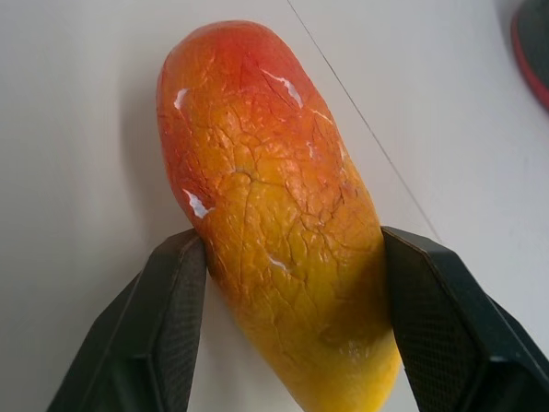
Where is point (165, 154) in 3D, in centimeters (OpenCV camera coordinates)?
(-2.6, -1.2, 8.6)

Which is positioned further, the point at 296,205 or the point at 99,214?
the point at 99,214

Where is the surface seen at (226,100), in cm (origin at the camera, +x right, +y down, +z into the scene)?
(-1.1, -2.3, 8.1)

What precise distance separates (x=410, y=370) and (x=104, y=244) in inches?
3.51

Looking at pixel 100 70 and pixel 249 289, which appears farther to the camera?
pixel 100 70

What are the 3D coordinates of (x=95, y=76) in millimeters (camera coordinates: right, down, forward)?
(-63, -46, 126)

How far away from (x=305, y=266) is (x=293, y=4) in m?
0.154

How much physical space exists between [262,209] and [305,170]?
1.3cm

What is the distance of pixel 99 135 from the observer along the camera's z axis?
0.394 ft

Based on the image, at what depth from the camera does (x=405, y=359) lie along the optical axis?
0.264ft

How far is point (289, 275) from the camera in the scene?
7.9 centimetres

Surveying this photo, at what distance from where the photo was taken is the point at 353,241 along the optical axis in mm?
83

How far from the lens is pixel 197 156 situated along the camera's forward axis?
0.080m

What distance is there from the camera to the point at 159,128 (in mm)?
87

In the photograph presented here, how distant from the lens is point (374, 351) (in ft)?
0.278

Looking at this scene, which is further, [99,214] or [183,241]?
[99,214]

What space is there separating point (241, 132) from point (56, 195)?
6.6 cm

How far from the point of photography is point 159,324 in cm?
6.0

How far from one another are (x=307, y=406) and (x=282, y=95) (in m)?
0.074

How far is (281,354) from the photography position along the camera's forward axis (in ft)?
0.270
